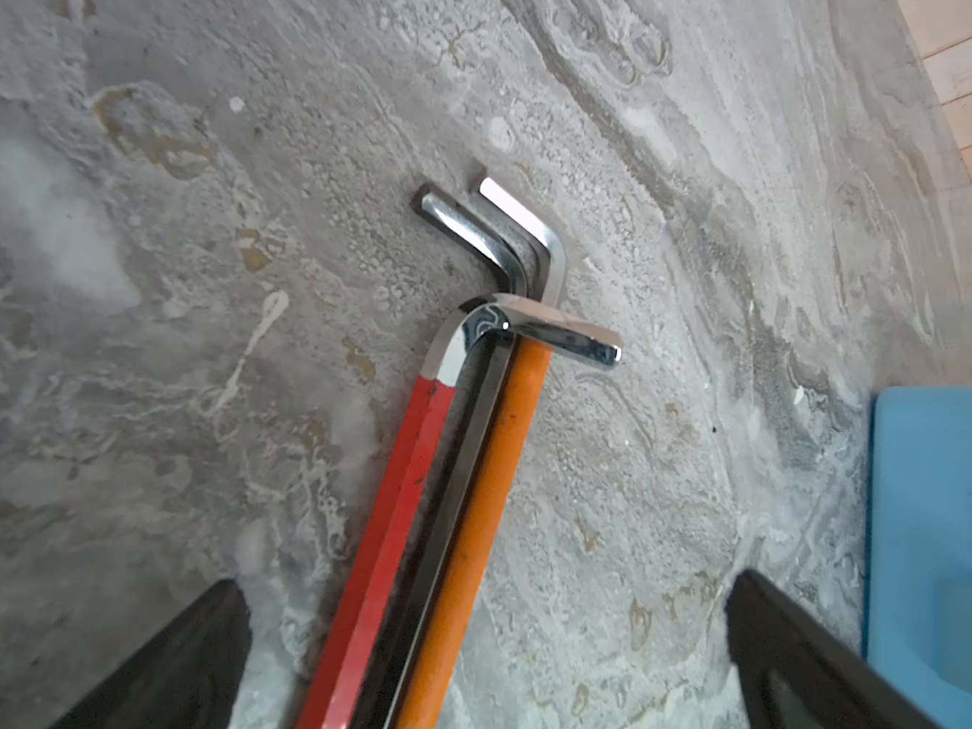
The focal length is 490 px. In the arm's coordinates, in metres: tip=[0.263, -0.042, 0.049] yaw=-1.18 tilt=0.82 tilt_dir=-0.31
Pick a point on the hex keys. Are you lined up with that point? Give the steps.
Hex keys: at (466, 477)
Where the gripper would land if it went straight down: (402, 557)
Gap right in the picture ≈ 0.019 m
Gap up in the picture ≈ 0.016 m
Picture right, in the arm's axes = (cos(yaw), sin(yaw)) = (cos(-1.18), sin(-1.18)) = (0.381, -0.925)
Picture up, in the arm's axes = (-sin(yaw), cos(yaw)) = (0.925, 0.381)
Move = gap right × picture right + gap up × picture up = 0.019 × (0.381, -0.925) + 0.016 × (0.925, 0.381) = (0.022, -0.011) m
New position = tip + move = (0.263, -0.042) + (0.022, -0.011) = (0.285, -0.053) m
Distance to move = √(0.022² + (-0.011)²) = 0.025 m
Lined up (within 0.02 m)? 0.025 ≥ 0.02, so no
